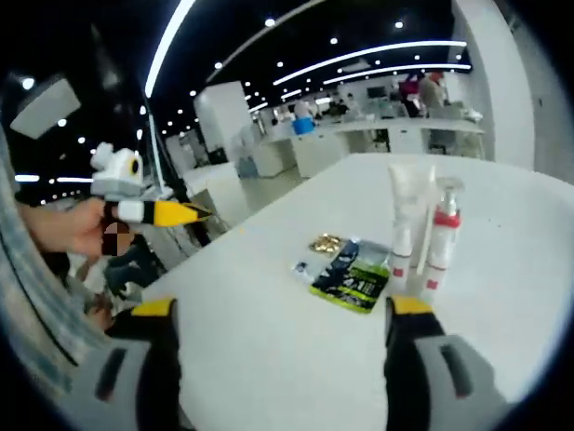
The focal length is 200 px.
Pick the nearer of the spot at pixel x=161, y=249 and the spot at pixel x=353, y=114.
That would be the spot at pixel x=161, y=249.
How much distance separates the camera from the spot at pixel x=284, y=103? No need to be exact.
The camera is 16 ft from the spot at pixel x=284, y=103.
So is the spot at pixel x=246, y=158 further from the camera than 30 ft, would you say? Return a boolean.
False
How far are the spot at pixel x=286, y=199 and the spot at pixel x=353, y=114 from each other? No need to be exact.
I get 15 ft.
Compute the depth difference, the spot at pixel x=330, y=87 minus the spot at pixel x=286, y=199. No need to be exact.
Depth difference is 14 ft.
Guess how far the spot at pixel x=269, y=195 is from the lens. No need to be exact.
About 10 ft.
